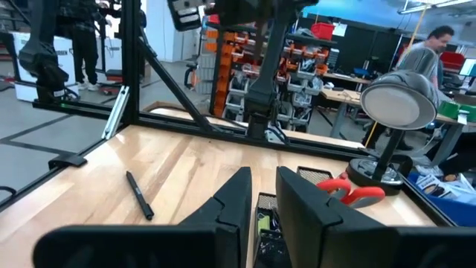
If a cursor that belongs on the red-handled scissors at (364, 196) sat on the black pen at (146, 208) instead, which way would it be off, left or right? left
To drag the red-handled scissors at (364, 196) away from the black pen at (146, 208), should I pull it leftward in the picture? no
